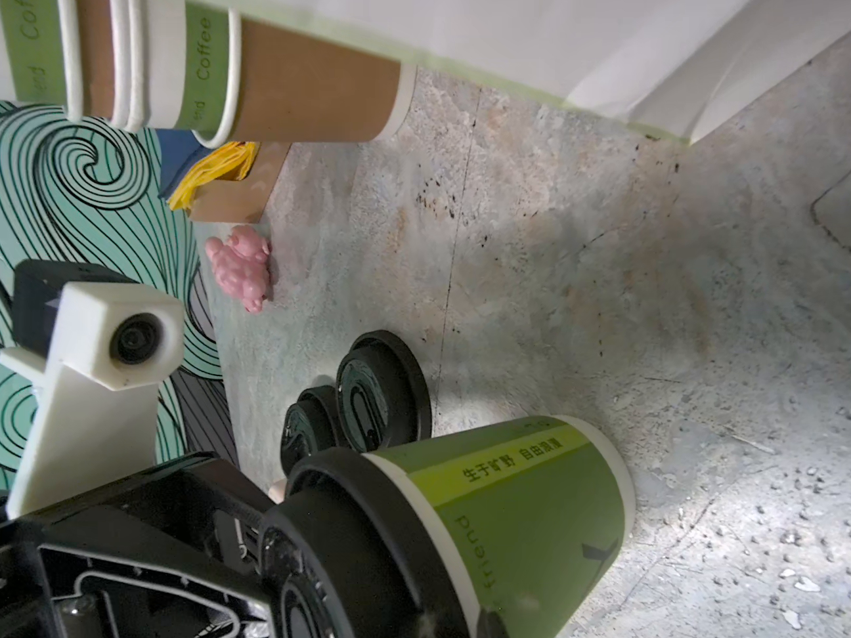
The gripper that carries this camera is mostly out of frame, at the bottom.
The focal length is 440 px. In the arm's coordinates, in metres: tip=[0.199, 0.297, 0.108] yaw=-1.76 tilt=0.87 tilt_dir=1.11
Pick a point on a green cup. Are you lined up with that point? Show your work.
Green cup: pixel (519, 492)
Spot straight below the gripper: (446, 637)
Offset right in the image ≈ -0.016 m (as if seen from straight overhead; perspective puts the point's pixel right of the landing spot)
Offset up in the image ≈ 0.011 m
Image right, in the arm's axes = (cos(yaw), sin(yaw)) = (cos(-1.76), sin(-1.76)) = (-0.188, -0.982)
Image up, in the arm's axes = (-sin(yaw), cos(yaw)) = (0.982, -0.188)
Move = offset right × image right + offset up × image up = -0.016 × (-0.188, -0.982) + 0.011 × (0.982, -0.188) = (0.014, 0.014) m
Target = tip + move = (0.199, 0.297) + (0.014, 0.014) = (0.213, 0.311) m
Length of the move = √(0.014² + 0.014²) = 0.01980 m
Lined up (within 0.02 m)? 0.01980 < 0.02, so yes
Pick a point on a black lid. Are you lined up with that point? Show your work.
Black lid: pixel (383, 394)
Spot straight below the gripper: (446, 637)
Offset right in the image ≈ -0.152 m
Offset up in the image ≈ 0.001 m
Image right, in the arm's axes = (cos(yaw), sin(yaw)) = (cos(-1.76), sin(-1.76)) = (-0.188, -0.982)
Image up, in the arm's axes = (-sin(yaw), cos(yaw)) = (0.982, -0.188)
Move = offset right × image right + offset up × image up = -0.152 × (-0.188, -0.982) + 0.001 × (0.982, -0.188) = (0.030, 0.149) m
Target = tip + move = (0.199, 0.297) + (0.030, 0.149) = (0.229, 0.446) m
Length of the move = √(0.030² + 0.149²) = 0.152 m
Lined up (within 0.02 m)? 0.152 ≥ 0.02, so no
